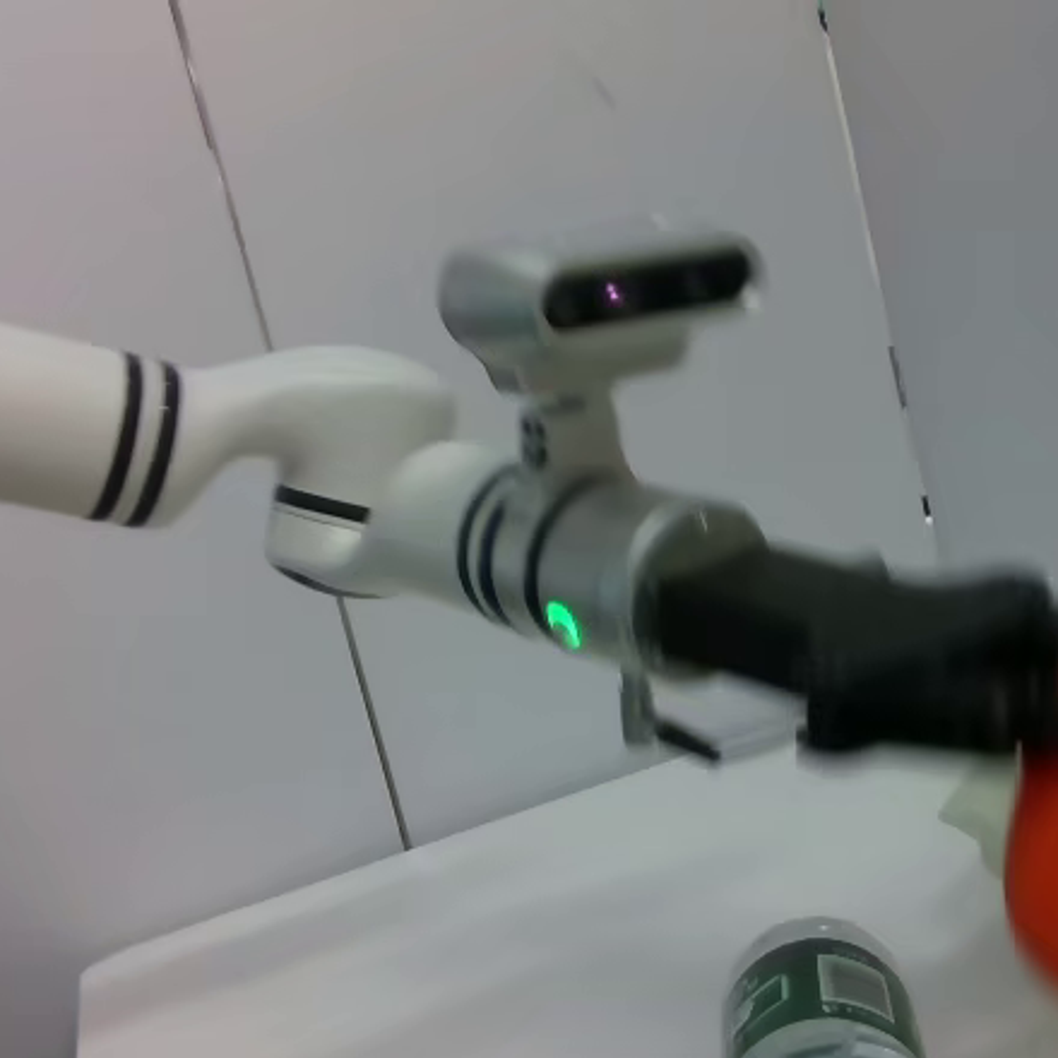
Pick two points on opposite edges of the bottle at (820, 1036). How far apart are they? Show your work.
Actual size: about 5.2 cm
Endpoints: (724, 1036), (917, 1036)
Size in the image = 917 - 724 = 193 px
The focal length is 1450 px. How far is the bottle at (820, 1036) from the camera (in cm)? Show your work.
Distance = focal length * actual size / size in the image = 1450 * 5.2 / 193 = 39.1 cm
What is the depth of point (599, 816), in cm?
84.6
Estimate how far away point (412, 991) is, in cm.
64.2
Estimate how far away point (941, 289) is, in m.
0.931
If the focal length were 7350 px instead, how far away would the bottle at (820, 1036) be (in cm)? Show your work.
Distance = focal length * actual size / size in the image = 7350 * 5.2 / 193 = 198.0 cm
